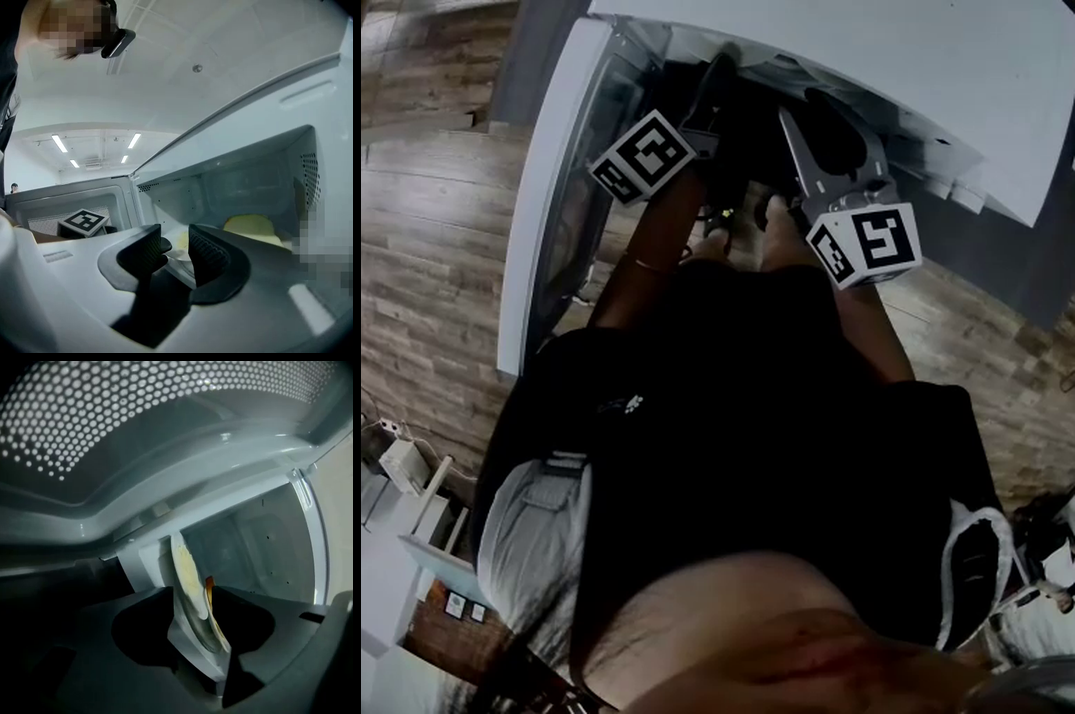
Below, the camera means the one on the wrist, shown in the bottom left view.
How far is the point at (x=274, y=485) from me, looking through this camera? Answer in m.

0.065 m

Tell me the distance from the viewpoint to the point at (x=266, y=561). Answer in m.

0.193 m

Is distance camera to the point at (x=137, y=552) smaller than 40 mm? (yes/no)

no

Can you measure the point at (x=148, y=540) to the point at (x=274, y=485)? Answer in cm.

12.9 cm

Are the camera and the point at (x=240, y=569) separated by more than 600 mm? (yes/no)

no

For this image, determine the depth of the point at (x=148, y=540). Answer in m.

0.095 m

